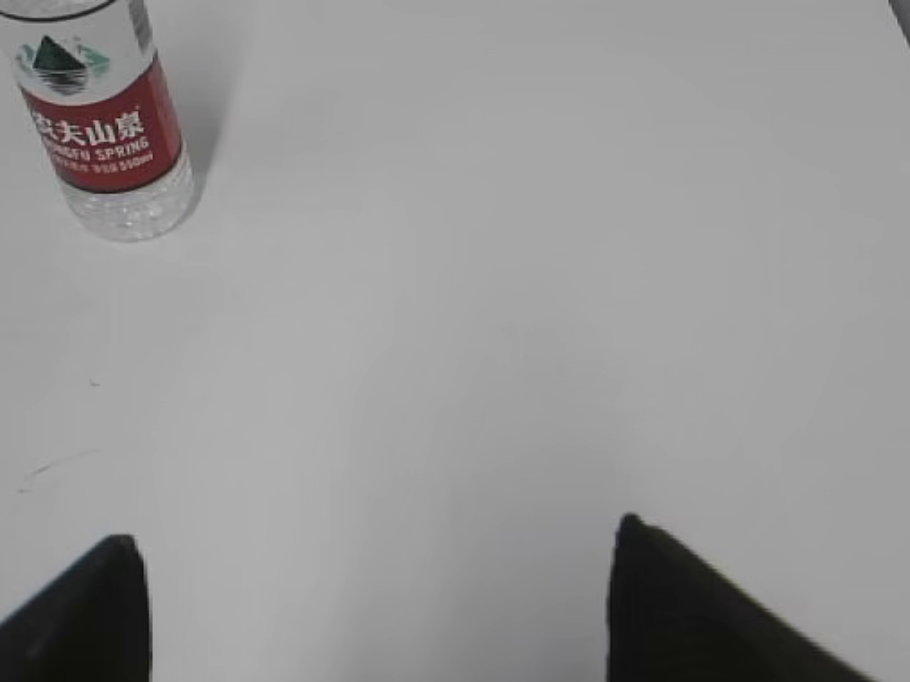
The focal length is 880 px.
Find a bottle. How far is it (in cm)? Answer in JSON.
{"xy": [85, 61], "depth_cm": 35.8}
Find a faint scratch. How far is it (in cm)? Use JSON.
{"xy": [29, 483], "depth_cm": 37.1}
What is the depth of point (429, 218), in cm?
45.4
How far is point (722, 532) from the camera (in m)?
0.35
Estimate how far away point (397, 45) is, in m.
0.53
